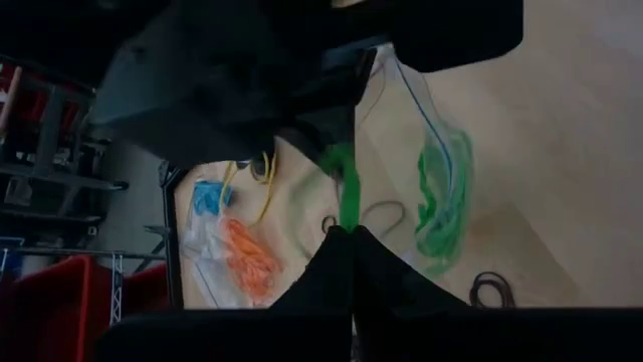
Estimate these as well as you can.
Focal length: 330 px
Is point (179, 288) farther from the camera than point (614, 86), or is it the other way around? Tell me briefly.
Depth comparison of point (179, 288) and point (614, 86): the farther is point (179, 288).
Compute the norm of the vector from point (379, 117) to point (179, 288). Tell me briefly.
Going straight from point (379, 117) to point (179, 288) covers 49.9 cm.
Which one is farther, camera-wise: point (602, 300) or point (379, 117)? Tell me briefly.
Checking point (602, 300) against point (379, 117), the farther from the camera turns out to be point (379, 117).
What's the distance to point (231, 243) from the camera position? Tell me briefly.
Point (231, 243) appears at a camera distance of 47.1 cm.
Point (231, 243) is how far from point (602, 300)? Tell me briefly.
In the real scene, point (602, 300) and point (231, 243) are separated by 41.0 cm, point to point.
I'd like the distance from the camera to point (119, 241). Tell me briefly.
Point (119, 241) sits 296.1 cm from the camera.
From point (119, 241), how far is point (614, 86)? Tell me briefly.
The estimated distance from point (614, 86) to point (119, 241) is 348.6 cm.
